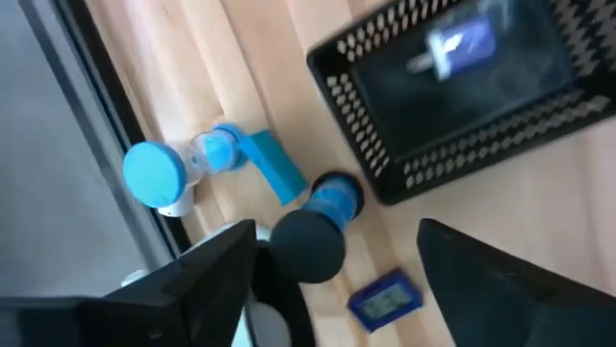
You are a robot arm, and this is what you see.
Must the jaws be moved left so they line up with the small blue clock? No.
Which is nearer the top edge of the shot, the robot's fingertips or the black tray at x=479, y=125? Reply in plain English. The black tray at x=479, y=125 is nearer the top of the shot than the robot's fingertips.
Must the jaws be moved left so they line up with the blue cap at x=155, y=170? Yes.
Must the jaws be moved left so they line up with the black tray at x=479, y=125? No.
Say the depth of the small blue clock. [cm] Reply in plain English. The estimated depth of the small blue clock from the camera is 27.2 centimeters.
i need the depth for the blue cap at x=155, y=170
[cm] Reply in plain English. The blue cap at x=155, y=170 appears at a camera distance of 19.4 centimeters.
